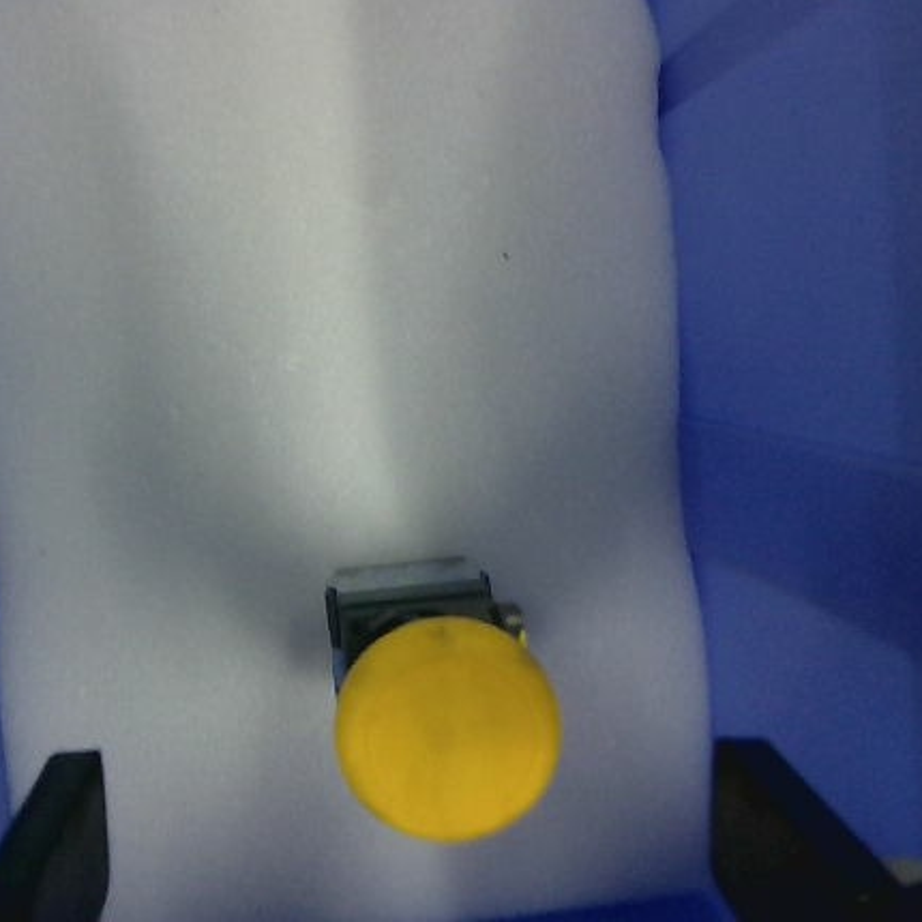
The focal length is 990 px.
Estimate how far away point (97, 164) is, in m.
0.23
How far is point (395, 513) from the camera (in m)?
0.24
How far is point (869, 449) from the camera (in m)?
0.17
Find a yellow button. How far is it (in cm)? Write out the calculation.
Pixel: (449, 723)
Edge pixels: (335, 730), (560, 730)
Size in the image = 560 - 335 = 225 px
Actual size ≈ 3.8 cm
Depth = focal length * actual size / size in the image = 990 * 3.8 / 225 = 16.7 cm
